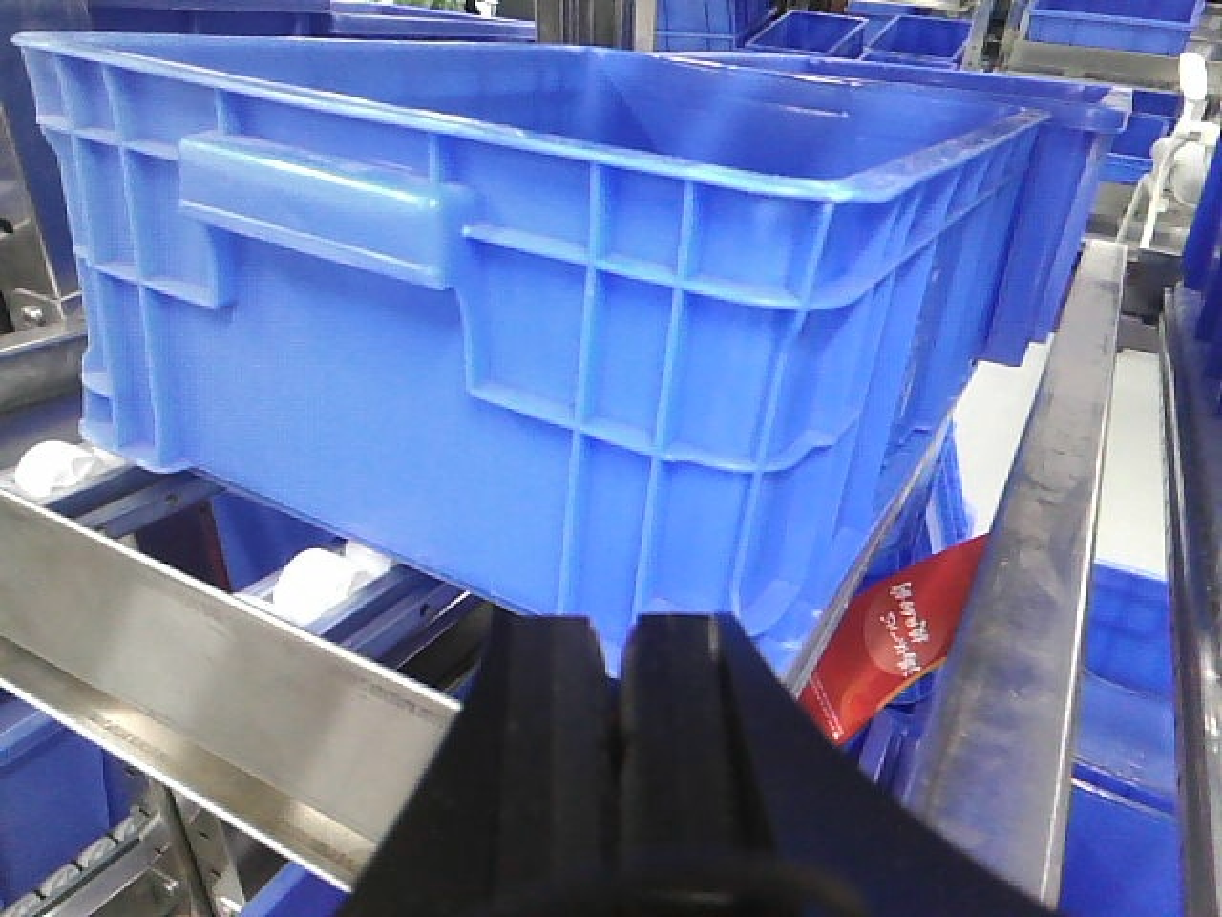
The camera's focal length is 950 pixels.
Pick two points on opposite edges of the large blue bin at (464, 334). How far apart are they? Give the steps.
Real size ≈ 30.7 cm
Edges: (87, 288), (900, 388)
Size in pixels = √((900 − 87)² + (388 − 288)²) = 819 px
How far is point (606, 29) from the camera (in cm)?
90.8
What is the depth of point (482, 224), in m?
0.262
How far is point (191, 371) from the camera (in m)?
0.361
